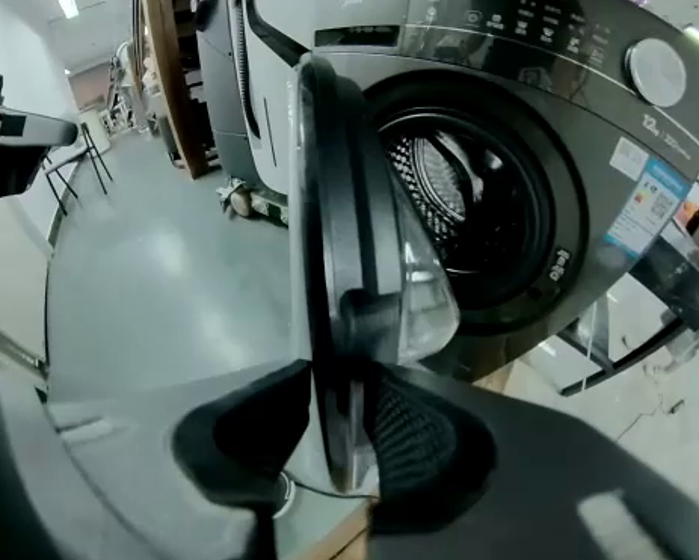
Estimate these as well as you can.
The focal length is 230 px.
How far is point (361, 73) from where the picture was taken? Answer: approximately 26.1 cm
Which is farther away in this picture, point (360, 47) or point (150, 331)? Answer: point (150, 331)
Quick one: depth of point (218, 261)? Answer: approximately 95.6 cm
Say the depth of point (320, 55). Answer: approximately 28.4 cm
what is distance of point (231, 76) to the camera Answer: approximately 52.5 cm
is point (266, 213) closer than 240 cm to the camera
(Y/N) Answer: Y
Point (150, 331) is how far from point (231, 76)? Answer: approximately 103.7 cm
